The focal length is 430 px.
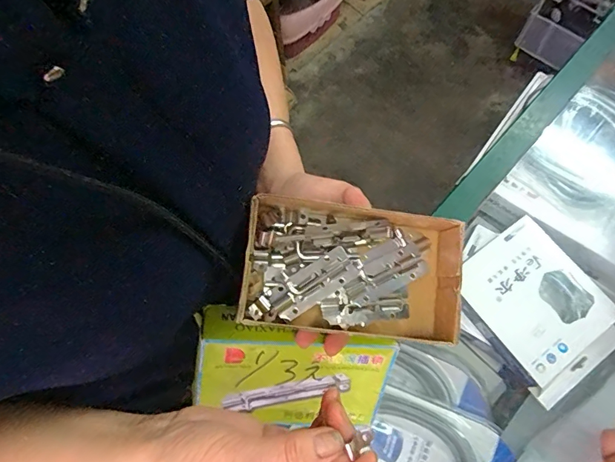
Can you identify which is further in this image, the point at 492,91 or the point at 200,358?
the point at 492,91

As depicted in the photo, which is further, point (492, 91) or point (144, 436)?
point (492, 91)

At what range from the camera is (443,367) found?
598 mm

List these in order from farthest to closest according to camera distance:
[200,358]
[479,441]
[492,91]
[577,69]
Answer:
1. [492,91]
2. [577,69]
3. [479,441]
4. [200,358]

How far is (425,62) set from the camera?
1.776 m

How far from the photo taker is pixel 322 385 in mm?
366

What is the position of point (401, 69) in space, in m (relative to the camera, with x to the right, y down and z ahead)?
(0.386, -0.666, 1.768)

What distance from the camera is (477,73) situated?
5.678 ft

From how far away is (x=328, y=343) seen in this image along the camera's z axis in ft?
1.064

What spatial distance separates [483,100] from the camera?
1.659m

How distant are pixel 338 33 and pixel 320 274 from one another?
1706 millimetres

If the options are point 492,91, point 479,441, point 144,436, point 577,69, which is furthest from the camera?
point 492,91

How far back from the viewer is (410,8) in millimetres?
1856

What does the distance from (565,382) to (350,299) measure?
1.296 feet

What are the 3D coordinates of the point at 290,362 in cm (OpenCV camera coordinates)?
(-1.4, 10.7, 34.7)

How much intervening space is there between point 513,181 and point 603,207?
11.8 centimetres

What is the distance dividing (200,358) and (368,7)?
6.176ft

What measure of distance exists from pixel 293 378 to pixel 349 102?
59.39 inches

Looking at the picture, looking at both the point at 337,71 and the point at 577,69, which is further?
the point at 337,71

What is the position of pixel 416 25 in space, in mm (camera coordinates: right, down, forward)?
(465, -878, 1833)

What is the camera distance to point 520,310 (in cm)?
53.8

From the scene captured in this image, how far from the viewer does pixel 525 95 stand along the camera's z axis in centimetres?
62.9

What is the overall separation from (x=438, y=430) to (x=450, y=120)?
4.367 feet
